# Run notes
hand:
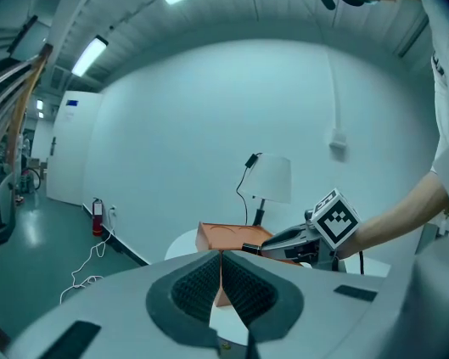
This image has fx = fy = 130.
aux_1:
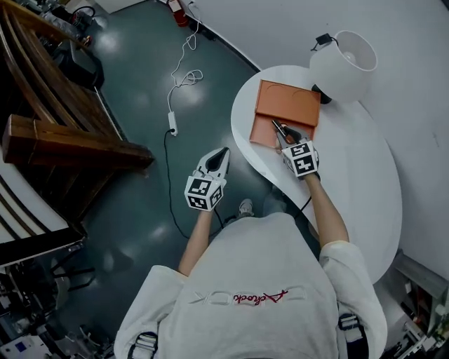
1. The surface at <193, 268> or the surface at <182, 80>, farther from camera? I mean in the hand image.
The surface at <182, 80>.
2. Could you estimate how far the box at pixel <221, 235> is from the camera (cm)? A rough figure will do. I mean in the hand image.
Approx. 36 cm.
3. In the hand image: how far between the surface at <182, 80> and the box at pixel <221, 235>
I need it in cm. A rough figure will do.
Approx. 124 cm.
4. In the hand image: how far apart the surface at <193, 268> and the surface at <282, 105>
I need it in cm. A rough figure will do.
Approx. 88 cm.
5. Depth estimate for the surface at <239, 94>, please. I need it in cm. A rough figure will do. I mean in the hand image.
Approx. 77 cm.
